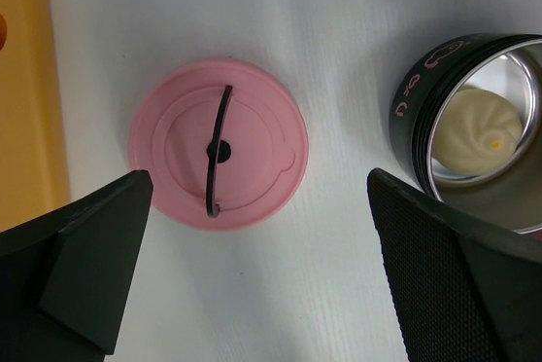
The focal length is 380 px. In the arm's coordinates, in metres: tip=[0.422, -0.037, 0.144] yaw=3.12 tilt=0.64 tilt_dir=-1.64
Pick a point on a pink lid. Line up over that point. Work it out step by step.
Pink lid: at (258, 114)
Spot straight below the gripper: (252, 120)
Error right in the picture ≈ 0.004 m
Error up in the picture ≈ 0.004 m
Picture right, in the arm's axes = (cos(yaw), sin(yaw)) = (cos(3.12), sin(3.12)) = (-1.000, 0.022)
Picture up, in the arm's axes = (-sin(yaw), cos(yaw)) = (-0.022, -1.000)
Move = error right · picture right + error up · picture up = 0.004 · (-1.000, 0.022) + 0.004 · (-0.022, -1.000) = (-0.004, -0.004) m
Goal = tip + move = (0.422, -0.037) + (-0.004, -0.004) = (0.418, -0.041) m
Distance to move = √((-0.004)² + (-0.004)²) = 0.006 m
Lined up already (within 0.02 m)? 0.006 < 0.02, so yes
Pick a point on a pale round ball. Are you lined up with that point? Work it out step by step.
Pale round ball: at (478, 136)
Spot straight below the gripper: (252, 120)
Error right in the picture ≈ 0.142 m
Error up in the picture ≈ -0.008 m
Picture right, in the arm's axes = (cos(yaw), sin(yaw)) = (cos(3.12), sin(3.12)) = (-1.000, 0.022)
Picture up, in the arm's axes = (-sin(yaw), cos(yaw)) = (-0.022, -1.000)
Move = error right · picture right + error up · picture up = 0.142 · (-1.000, 0.022) + (-0.008) · (-0.022, -1.000) = (-0.142, 0.011) m
Goal = tip + move = (0.422, -0.037) + (-0.142, 0.011) = (0.280, -0.026) m
Distance to move = √((-0.142)² + 0.011²) = 0.142 m
Lined up (within 0.02 m)? 0.142 ≥ 0.02, so no
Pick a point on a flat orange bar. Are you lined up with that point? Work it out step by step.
Flat orange bar: at (6, 99)
Spot straight below the gripper: (252, 120)
Error right in the picture ≈ -0.153 m
Error up in the picture ≈ 0.018 m
Picture right, in the arm's axes = (cos(yaw), sin(yaw)) = (cos(3.12), sin(3.12)) = (-1.000, 0.022)
Picture up, in the arm's axes = (-sin(yaw), cos(yaw)) = (-0.022, -1.000)
Move = error right · picture right + error up · picture up = -0.153 · (-1.000, 0.022) + 0.018 · (-0.022, -1.000) = (0.153, -0.021) m
Goal = tip + move = (0.422, -0.037) + (0.153, -0.021) = (0.575, -0.058) m
Distance to move = √(0.153² + (-0.021)²) = 0.154 m
Lined up (within 0.02 m)? 0.154 ≥ 0.02, so no
